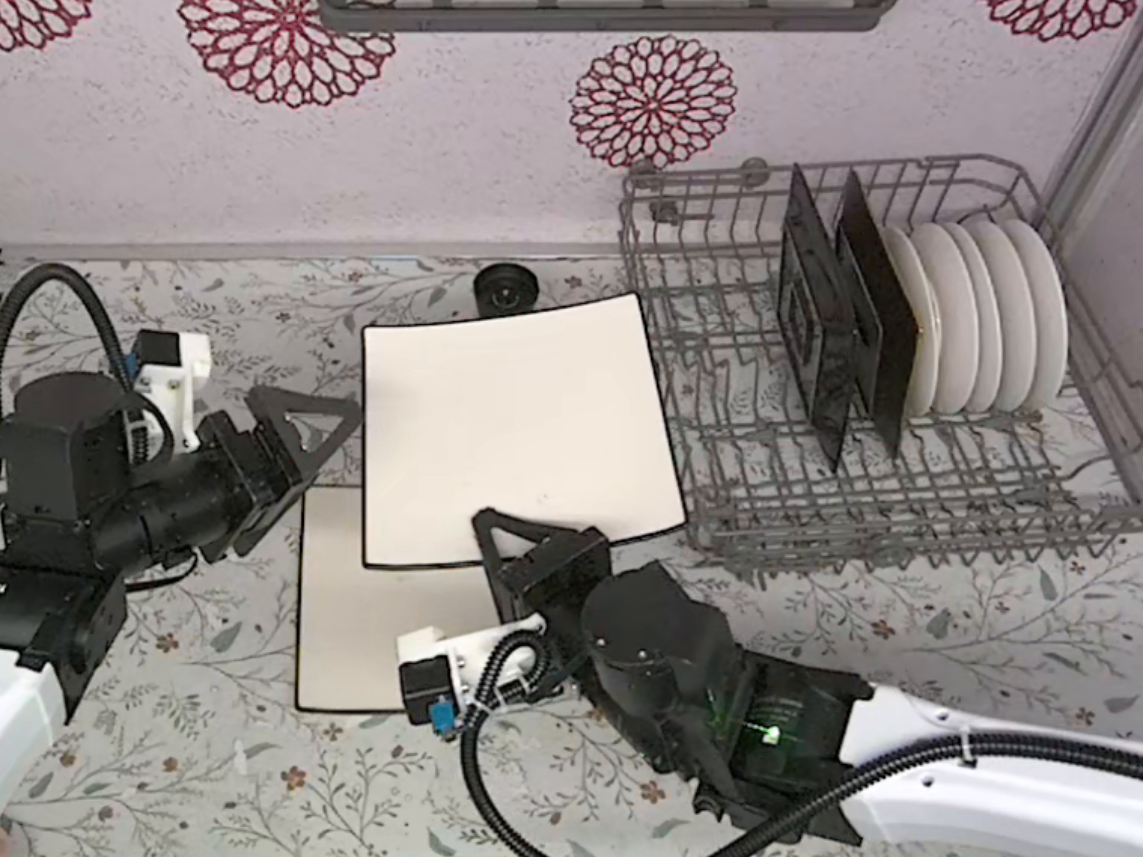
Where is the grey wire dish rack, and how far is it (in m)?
(892, 365), 0.981 m
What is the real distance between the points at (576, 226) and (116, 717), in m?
0.706
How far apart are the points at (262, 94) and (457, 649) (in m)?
0.673
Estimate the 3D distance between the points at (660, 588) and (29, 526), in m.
0.331
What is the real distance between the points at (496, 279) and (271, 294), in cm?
28.4
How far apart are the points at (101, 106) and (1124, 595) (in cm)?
106.1
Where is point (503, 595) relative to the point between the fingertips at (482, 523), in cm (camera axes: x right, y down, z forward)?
1.1, 3.0, -8.8
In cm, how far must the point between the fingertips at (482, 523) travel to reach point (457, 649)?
11.5
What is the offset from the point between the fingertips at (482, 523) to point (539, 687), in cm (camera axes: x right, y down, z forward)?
3.1, 7.9, -10.7
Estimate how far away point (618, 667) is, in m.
0.552
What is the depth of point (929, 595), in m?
0.976
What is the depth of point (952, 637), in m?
0.947
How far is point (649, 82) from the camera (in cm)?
113.6
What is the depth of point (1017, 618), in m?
0.963
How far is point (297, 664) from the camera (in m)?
0.915
